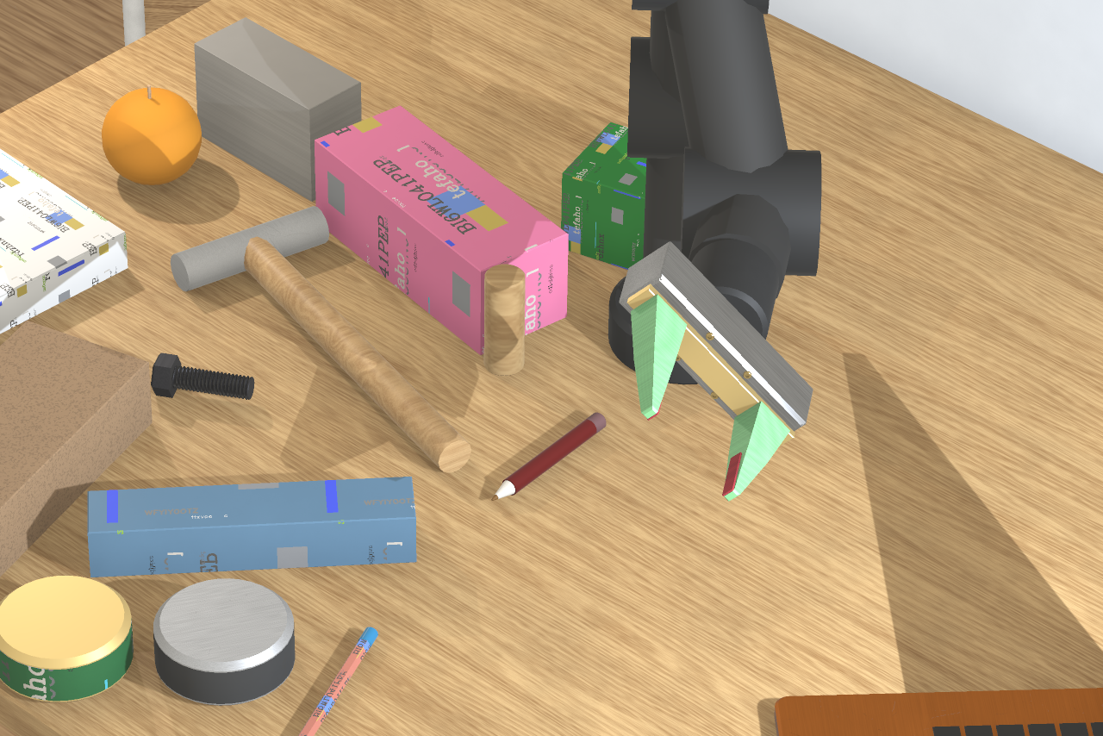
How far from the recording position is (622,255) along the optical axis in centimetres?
280.1

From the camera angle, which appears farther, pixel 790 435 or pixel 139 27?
pixel 139 27

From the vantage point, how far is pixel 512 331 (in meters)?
2.686

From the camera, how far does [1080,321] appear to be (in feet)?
9.079

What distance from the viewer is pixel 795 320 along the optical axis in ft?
9.066

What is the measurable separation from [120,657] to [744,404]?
0.406 m

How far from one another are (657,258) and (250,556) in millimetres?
344

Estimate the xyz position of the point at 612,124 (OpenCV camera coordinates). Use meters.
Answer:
(0.042, -0.170, 2.834)

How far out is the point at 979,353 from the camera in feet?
8.977

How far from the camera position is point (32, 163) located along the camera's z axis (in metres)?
2.899

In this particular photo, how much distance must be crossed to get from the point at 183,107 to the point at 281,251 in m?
0.139

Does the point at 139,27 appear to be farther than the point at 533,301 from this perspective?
Yes

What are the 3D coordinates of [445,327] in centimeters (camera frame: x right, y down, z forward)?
(-7.1, -2.8, 274.9)

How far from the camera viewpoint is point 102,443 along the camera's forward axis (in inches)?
102.65

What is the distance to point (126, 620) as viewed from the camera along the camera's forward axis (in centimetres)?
245.4

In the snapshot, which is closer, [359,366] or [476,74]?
[359,366]

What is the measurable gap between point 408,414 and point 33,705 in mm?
340
